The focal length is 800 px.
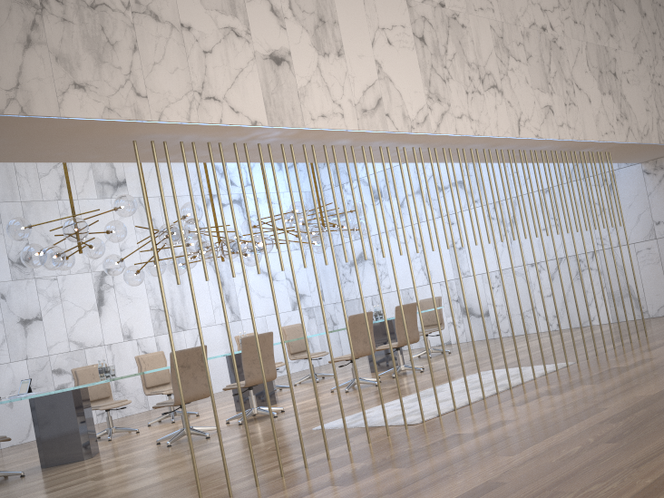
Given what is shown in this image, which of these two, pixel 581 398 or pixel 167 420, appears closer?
pixel 581 398

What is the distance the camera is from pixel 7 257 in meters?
12.6

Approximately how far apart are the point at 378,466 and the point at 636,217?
9.28m

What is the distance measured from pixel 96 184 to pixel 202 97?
29.6 ft

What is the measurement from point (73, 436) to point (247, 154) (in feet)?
14.6

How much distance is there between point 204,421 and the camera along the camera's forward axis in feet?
34.0

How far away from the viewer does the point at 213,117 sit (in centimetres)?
551

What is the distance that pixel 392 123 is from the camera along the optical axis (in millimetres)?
6920

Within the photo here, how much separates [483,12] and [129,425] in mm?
7543

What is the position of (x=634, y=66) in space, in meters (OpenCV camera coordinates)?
(4.07, -2.45, 10.97)

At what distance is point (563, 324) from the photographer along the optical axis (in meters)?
14.2

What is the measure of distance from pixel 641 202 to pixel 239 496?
9933 millimetres

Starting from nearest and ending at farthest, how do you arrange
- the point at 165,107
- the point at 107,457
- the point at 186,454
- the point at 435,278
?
the point at 165,107, the point at 186,454, the point at 107,457, the point at 435,278

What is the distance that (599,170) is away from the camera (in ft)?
44.5

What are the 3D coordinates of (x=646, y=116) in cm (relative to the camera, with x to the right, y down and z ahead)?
(423, -178, 1096)

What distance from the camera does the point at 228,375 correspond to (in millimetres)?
15114

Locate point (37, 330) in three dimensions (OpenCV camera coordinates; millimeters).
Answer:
(-4653, 1291, 12640)

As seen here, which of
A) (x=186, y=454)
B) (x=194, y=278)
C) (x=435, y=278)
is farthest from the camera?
(x=435, y=278)

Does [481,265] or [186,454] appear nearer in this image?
[186,454]

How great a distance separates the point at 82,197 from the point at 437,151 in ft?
24.7

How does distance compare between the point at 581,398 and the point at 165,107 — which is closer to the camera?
the point at 165,107

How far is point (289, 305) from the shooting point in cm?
1658

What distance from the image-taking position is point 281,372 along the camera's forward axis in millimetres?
16075
